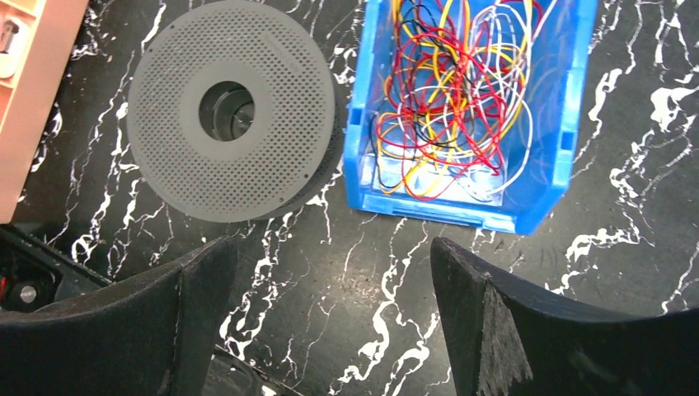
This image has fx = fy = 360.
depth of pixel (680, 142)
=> 321 mm.
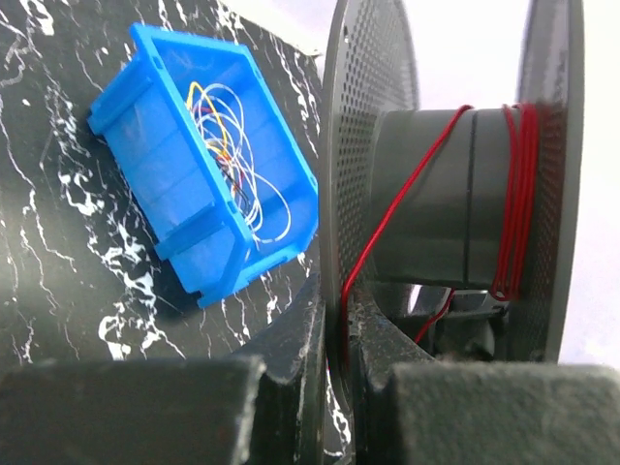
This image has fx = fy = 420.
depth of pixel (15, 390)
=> 34 mm.
